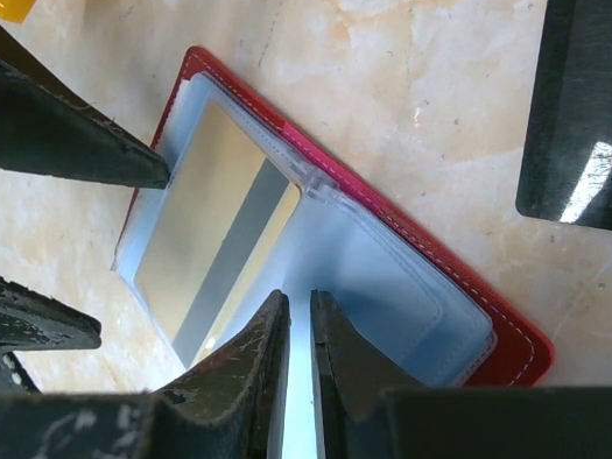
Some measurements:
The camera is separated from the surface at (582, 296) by 0.112 meters.
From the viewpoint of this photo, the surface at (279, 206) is 0.160 meters away.
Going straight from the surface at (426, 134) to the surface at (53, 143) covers 0.131 meters.
